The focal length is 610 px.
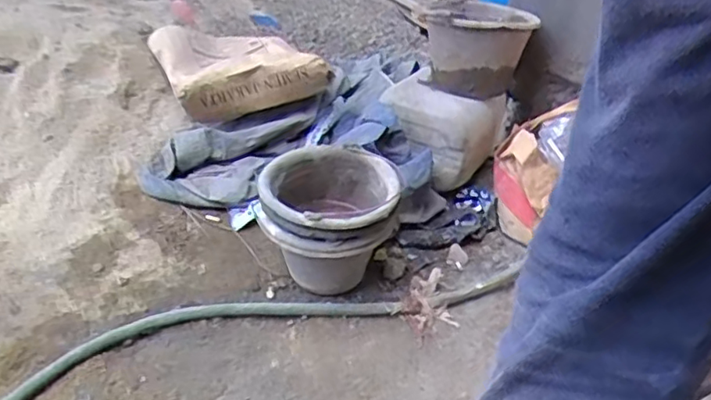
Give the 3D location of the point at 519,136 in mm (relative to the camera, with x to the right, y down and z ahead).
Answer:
(404, -156, 1491)

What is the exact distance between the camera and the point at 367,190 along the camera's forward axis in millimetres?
1271

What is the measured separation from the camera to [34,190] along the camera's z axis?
1476 millimetres

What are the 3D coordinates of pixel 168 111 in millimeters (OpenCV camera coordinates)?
(-506, -240, 1644)

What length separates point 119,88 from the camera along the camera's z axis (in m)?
1.685

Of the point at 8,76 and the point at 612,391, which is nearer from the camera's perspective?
the point at 612,391

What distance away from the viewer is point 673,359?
0.888 feet

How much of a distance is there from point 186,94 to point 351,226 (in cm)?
65.1

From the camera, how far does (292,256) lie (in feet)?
3.807

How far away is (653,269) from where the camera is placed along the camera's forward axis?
0.840 feet

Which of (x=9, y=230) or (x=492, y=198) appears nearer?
(x=9, y=230)

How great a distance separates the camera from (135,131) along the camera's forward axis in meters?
1.599

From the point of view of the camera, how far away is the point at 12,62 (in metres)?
1.824

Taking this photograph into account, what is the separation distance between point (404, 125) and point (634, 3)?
1.224 m

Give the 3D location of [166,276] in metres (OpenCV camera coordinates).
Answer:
(-0.391, 0.159, 1.254)

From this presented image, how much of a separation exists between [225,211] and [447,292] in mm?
538

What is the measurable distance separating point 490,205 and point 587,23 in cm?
55.2

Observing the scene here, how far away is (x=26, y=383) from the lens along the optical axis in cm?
103.6

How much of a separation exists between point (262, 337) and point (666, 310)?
978mm

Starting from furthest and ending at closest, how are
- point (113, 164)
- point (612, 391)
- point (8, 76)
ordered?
1. point (8, 76)
2. point (113, 164)
3. point (612, 391)

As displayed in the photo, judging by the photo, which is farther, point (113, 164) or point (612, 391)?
point (113, 164)

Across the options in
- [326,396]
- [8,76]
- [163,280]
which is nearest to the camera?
[326,396]

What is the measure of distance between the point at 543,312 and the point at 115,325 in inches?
41.83
